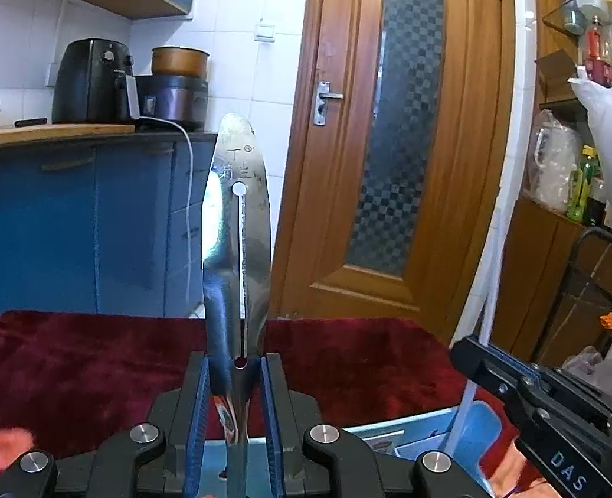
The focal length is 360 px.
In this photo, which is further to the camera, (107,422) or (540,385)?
(107,422)

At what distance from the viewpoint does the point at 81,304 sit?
74.1 centimetres

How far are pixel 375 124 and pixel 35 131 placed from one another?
3.824 feet

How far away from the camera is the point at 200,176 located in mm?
1322

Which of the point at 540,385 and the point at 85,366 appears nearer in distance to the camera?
the point at 540,385

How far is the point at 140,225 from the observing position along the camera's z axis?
3.160 ft

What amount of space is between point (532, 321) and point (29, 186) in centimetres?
133.8

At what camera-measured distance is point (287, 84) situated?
1.34 m

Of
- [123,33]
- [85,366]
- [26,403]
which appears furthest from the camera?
[123,33]

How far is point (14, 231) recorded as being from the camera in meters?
0.50

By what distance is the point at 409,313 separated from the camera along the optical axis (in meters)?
1.53

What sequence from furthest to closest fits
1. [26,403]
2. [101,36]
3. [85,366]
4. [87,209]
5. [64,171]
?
[101,36] → [87,209] → [64,171] → [85,366] → [26,403]

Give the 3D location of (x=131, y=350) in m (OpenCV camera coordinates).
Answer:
(-0.177, 0.104, 0.334)

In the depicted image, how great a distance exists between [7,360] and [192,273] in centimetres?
119.9

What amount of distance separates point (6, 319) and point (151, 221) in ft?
2.42

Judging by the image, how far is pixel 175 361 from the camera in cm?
33.7

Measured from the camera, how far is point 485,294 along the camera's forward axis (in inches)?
53.23

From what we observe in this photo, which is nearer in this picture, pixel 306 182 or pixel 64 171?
pixel 64 171

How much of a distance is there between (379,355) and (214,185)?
0.37m

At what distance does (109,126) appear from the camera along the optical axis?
708 mm

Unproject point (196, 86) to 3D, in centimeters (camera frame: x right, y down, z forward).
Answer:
(-38.2, -60.8, 121.1)

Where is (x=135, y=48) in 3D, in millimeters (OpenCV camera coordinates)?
(-727, -936, 1346)

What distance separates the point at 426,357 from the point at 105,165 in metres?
0.76
